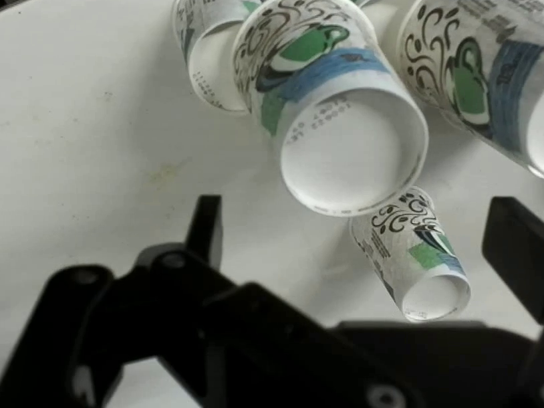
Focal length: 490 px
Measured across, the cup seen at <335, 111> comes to 5.8 centimeters.
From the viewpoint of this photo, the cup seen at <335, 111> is 19.2 centimeters away.
